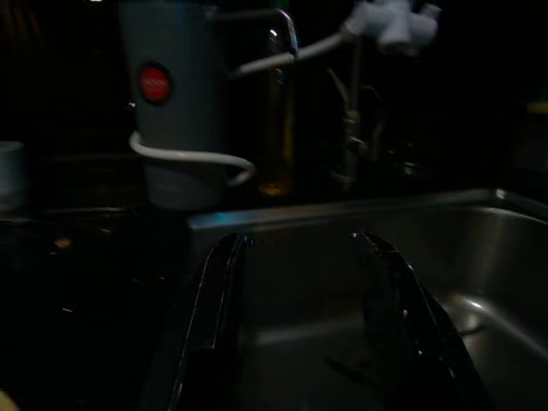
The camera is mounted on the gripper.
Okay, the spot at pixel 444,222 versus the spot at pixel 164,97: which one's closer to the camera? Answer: spot at pixel 164,97
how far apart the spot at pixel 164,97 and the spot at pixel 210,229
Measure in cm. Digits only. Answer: 16.8
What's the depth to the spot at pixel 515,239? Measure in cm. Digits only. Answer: 52.4
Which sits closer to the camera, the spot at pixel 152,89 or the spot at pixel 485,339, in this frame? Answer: spot at pixel 152,89
